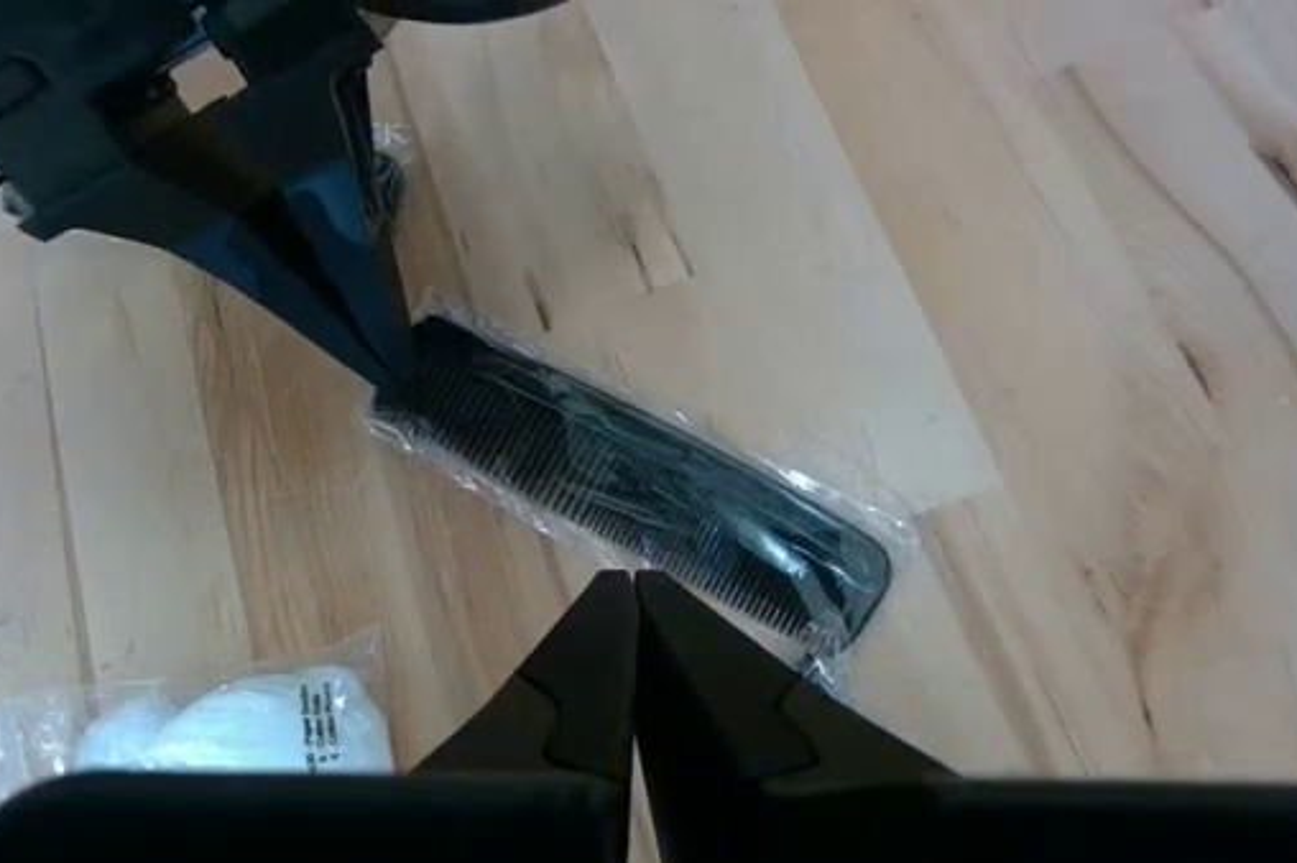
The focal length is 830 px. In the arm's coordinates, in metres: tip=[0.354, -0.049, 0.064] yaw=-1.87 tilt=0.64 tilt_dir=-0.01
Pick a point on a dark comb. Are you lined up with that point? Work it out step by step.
Dark comb: pixel (608, 471)
Where the gripper would land, going straight down: (673, 633)
Offset right in the picture ~ -0.014 m
Offset up in the picture ~ 0.038 m
Picture right, in the arm's axes = (cos(yaw), sin(yaw)) = (cos(-1.87), sin(-1.87)) = (-0.295, -0.956)
Picture up, in the arm's axes = (-sin(yaw), cos(yaw)) = (0.956, -0.295)
Move = offset right * picture right + offset up * picture up = -0.014 * (-0.295, -0.956) + 0.038 * (0.956, -0.295) = (0.040, 0.002) m
Target = tip + move = (0.354, -0.049) + (0.040, 0.002) = (0.394, -0.047) m
Distance to move = sqrt(0.040**2 + 0.002**2) = 0.040 m
Lined up (within 0.02 m)? 0.040 >= 0.02, so no
